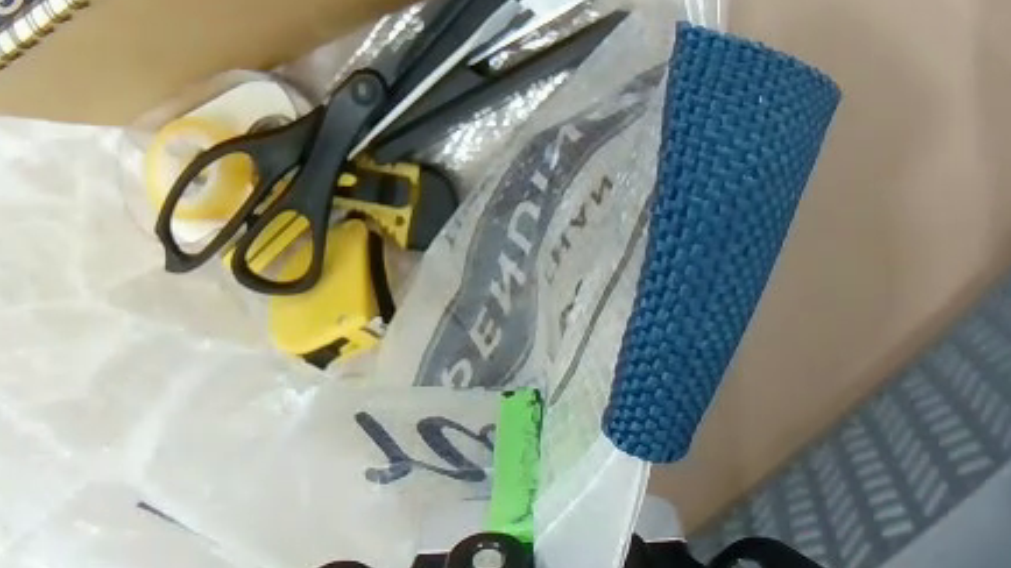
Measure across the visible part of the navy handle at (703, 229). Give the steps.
Actual size ≈ 5.3 cm
Edges: (629, 454), (764, 48)
Apparent size = √((764 - 629)² + (454 - 48)²) = 428 px
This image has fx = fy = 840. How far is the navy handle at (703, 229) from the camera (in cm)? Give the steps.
Distance from the camera = focal length × actual size / apparent size = 840 × 5.3 / 428 = 10.4 cm
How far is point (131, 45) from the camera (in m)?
0.272
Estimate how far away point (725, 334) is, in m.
0.101
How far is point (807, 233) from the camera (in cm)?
34.2
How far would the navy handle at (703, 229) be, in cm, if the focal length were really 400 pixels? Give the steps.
Distance from the camera = focal length × actual size / apparent size = 400 × 5.3 / 428 = 5.0 cm
